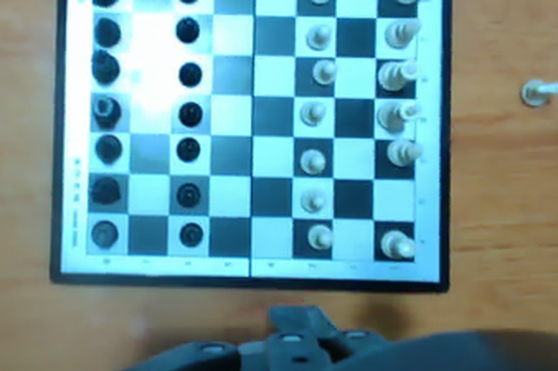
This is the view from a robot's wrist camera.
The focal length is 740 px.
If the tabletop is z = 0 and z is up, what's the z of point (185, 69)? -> ~0.7 inches.
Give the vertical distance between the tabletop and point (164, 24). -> ~0.6 inches.
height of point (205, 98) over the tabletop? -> ~0.6 inches.
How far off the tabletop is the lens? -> ~16.9 inches.
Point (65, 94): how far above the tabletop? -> ~0.6 inches.
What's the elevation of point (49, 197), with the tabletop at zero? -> ~0.0 inches.
